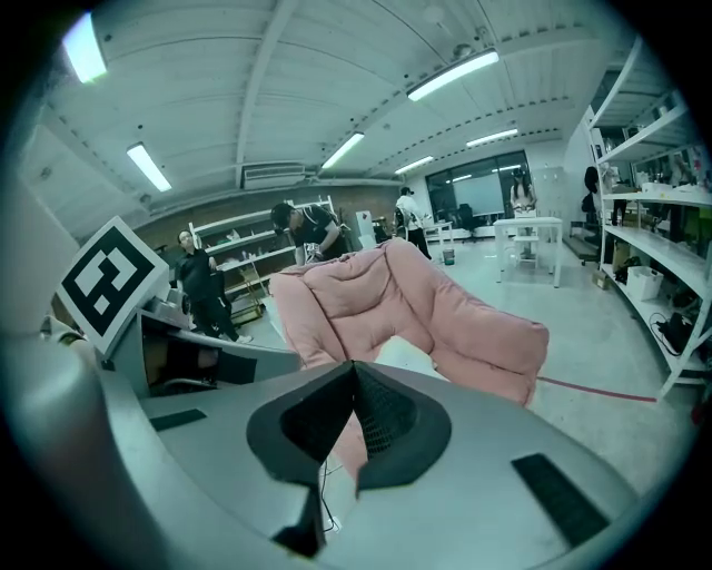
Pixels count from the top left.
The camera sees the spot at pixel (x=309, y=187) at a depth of 3.831 metres.
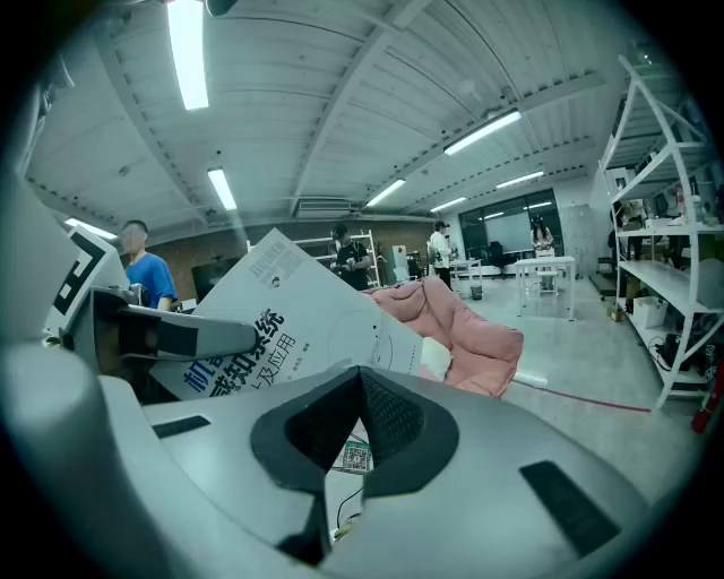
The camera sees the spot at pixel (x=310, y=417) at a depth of 0.063 metres.
